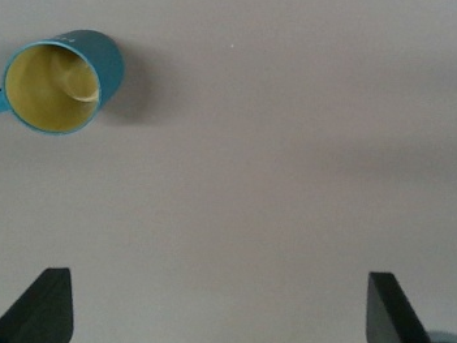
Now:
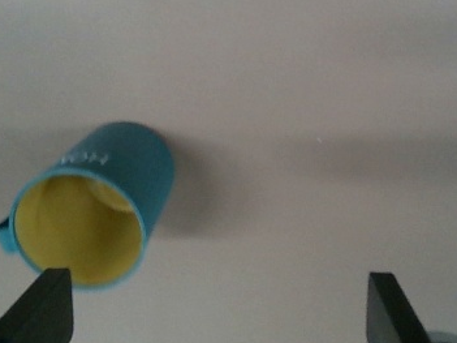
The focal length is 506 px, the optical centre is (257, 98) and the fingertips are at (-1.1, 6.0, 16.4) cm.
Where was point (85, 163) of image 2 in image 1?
[59, 40]
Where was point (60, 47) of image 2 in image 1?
out of view
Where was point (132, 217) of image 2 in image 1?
[92, 86]
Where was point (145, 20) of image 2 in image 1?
out of view
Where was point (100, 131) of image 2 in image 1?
[67, 32]
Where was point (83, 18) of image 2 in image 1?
out of view
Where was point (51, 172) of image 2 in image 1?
[34, 43]
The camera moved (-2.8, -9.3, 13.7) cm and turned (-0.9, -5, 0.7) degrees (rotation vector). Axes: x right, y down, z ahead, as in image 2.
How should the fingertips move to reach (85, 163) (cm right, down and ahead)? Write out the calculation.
In image 1: (59, 40)
Lens distortion: small
Corrected for the turn = (59, 40) rotated by (0.9, 5, -0.7) degrees = (107, 36)
Shift in y = 36 - 163 = -127 px
Pixels from centre = 36 - 98 = -62 px
Depth = (focal length · move down - pixels from centre · move ahead) / shift = (506 · (-9.3) - (-62) · 13.7) / (-127) = (-4705.8 - (-849.4)) / (-127) = -3856.4 / (-127) = 30.4 cm
Right of the camera = (x - centre x) · depth / focal length = (85 - 257) · 30.4 / 506 = -10.3 cm
Down from the camera = (y - centre y) · depth / focal length = (163 - 98) · 30.4 / 506 = 3.9 cm
From the fingertips = (right, down, depth) - fingertips = (-10.3, 3.9, 30.4) - (-1.1, 6.0, 16.4) = (-9.2, -2.1, 14.0) cm
Would the fingertips close on that exact spot? no
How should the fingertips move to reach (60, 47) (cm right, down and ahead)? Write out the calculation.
In image 1: out of view, so can't triangulate
Depth by eye ≈ 36.5 cm
Right of the camera = (x - centre x) · depth / focal length = (60 - 257) · 36.5 / 506 = -14.2 cm
Down from the camera = (y - centre y) · depth / focal length = (47 - 98) · 36.5 / 506 = -3.7 cm
From the fingertips = (right, down, depth) - fingertips = (-14.2, -3.7, 36.5) - (-1.1, 6.0, 16.4) = (-13.1, -9.7, 20.1) cm
Would the fingertips close on that exact spot? no
